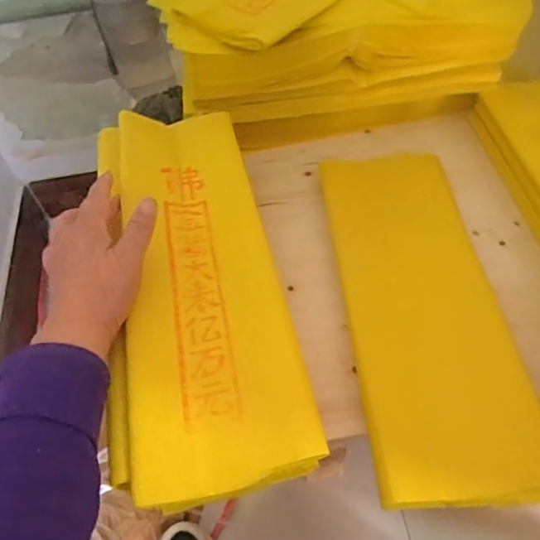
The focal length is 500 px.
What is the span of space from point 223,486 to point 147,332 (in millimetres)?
124

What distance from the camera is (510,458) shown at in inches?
14.78

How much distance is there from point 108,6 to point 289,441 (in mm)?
582

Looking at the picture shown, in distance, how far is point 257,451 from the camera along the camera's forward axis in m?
0.330

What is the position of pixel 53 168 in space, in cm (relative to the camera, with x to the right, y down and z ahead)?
(-45.2, -21.2, 105.1)

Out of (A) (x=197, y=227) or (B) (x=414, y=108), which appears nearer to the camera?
(A) (x=197, y=227)

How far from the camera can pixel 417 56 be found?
0.560m

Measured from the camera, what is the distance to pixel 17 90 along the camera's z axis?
0.902 m

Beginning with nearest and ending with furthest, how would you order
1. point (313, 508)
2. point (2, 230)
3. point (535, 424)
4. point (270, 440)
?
point (270, 440)
point (535, 424)
point (313, 508)
point (2, 230)

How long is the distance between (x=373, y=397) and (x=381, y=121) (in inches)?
15.24

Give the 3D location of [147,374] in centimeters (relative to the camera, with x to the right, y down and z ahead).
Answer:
(-8.8, 7.5, 36.0)

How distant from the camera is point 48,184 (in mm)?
1085

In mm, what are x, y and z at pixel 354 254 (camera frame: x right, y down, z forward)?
(83, -15, 497)

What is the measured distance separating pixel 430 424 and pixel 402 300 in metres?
0.116

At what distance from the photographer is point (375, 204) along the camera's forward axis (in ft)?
1.745

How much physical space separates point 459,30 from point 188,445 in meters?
0.493

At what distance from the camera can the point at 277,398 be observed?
345 millimetres

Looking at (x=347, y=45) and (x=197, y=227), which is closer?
(x=197, y=227)

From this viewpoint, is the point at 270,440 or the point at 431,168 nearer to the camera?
the point at 270,440

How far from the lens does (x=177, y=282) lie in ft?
1.331

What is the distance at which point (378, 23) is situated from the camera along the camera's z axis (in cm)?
51.4

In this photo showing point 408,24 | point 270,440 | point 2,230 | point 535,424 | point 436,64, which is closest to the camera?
point 270,440

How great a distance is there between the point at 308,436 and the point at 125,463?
0.393 feet
